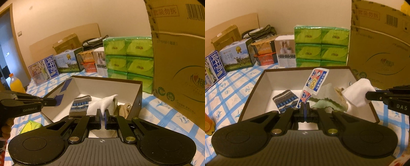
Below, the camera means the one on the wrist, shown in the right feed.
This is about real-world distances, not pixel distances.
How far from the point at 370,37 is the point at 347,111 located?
1.037 ft

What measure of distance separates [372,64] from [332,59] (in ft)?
0.676

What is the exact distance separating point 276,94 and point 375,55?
18.53 inches

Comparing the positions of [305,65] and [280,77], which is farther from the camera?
[305,65]

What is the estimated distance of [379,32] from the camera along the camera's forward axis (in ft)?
0.837

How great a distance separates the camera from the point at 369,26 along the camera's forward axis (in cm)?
27.3

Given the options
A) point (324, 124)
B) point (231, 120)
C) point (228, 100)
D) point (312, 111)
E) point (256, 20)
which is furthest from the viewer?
point (256, 20)

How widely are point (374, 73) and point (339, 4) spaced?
74.7 cm

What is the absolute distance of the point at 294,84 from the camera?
39.9cm

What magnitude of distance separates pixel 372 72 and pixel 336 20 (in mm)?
690

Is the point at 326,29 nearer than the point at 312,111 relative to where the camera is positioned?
No

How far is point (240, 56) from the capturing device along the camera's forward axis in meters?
0.566

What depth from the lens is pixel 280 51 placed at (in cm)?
52.7

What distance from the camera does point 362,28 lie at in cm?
29.5

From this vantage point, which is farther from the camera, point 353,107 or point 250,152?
point 353,107

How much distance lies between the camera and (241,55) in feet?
1.857

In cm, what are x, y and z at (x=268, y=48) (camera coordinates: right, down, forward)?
(-24.1, -21.2, 56.7)

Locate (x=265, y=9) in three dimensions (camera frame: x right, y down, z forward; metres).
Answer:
(-0.626, -1.128, 1.106)

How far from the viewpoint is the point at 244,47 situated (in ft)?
1.765

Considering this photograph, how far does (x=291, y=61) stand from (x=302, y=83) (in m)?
0.213

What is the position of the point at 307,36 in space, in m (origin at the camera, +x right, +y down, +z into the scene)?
(0.013, -0.212, 0.418)

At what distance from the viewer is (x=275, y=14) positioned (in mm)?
1081

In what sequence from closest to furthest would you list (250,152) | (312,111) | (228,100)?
(250,152), (312,111), (228,100)
